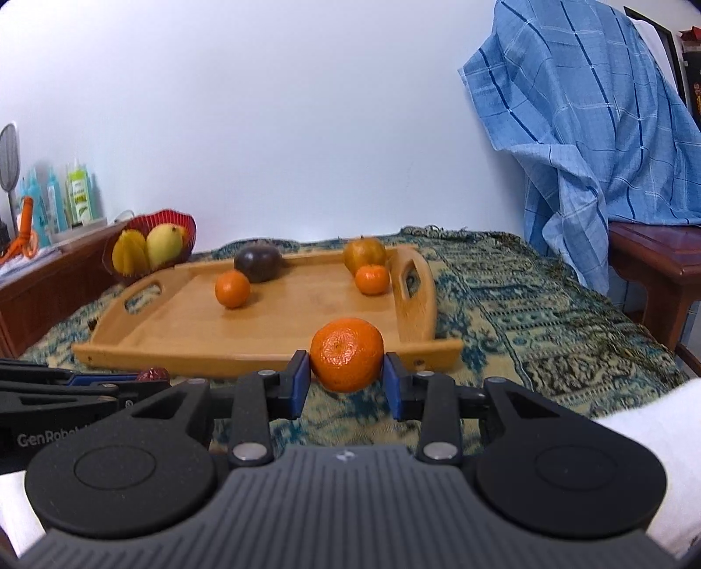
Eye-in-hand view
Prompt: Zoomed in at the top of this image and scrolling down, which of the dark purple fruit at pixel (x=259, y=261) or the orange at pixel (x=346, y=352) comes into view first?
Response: the dark purple fruit

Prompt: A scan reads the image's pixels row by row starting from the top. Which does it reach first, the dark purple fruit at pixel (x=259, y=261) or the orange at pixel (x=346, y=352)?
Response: the dark purple fruit

